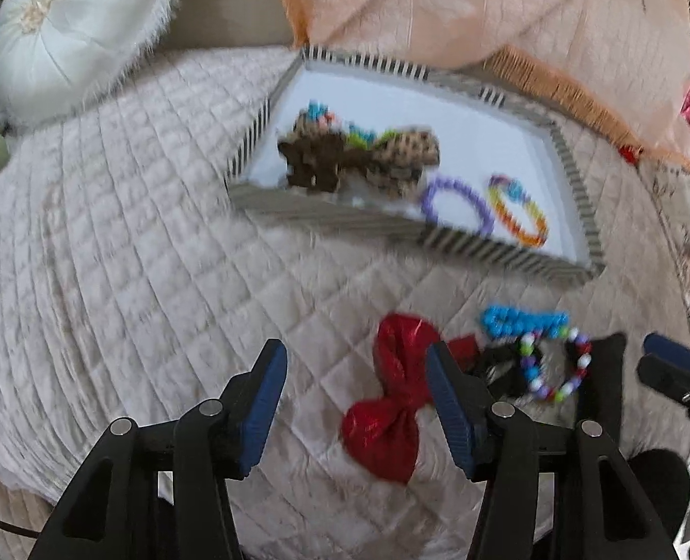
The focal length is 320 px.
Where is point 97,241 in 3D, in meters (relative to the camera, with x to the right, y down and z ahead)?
(-0.210, -0.032, 0.208)

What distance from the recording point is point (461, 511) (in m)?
0.159

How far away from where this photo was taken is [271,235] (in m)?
0.229

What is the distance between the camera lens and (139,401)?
165mm

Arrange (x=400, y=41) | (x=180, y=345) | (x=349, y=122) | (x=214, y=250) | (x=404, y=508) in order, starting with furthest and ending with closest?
(x=400, y=41)
(x=349, y=122)
(x=214, y=250)
(x=180, y=345)
(x=404, y=508)

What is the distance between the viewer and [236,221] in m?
0.231

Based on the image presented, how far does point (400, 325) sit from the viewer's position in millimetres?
185

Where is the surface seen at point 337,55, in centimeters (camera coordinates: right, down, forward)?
(-1.0, -25.9, 30.1)

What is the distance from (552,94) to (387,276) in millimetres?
432

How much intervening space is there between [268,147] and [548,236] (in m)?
0.277

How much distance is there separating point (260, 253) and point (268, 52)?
1.126 feet

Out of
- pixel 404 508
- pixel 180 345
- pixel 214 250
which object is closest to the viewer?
pixel 404 508

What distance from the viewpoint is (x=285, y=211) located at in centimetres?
22.6

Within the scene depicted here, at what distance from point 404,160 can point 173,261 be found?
19.0cm

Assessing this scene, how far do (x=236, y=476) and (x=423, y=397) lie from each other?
13.2 centimetres

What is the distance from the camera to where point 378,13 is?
314mm

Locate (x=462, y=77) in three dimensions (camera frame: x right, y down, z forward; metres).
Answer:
(0.171, -0.298, 0.376)

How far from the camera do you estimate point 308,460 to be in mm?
167

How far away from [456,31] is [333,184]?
0.309 metres

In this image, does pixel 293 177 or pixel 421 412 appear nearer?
pixel 421 412

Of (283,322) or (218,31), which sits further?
(218,31)

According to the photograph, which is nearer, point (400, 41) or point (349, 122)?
point (349, 122)

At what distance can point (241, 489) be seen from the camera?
155mm
